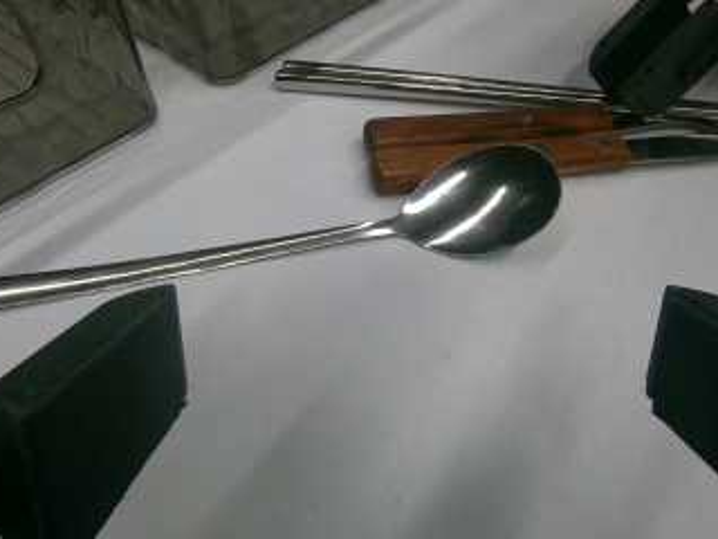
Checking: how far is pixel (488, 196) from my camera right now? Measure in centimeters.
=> 15.9 cm
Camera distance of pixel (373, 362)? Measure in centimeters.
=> 13.6 cm
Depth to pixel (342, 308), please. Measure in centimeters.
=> 14.6 cm
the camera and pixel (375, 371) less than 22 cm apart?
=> yes
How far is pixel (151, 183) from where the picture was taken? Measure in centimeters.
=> 17.4 cm
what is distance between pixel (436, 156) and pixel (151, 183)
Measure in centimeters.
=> 10.1 cm
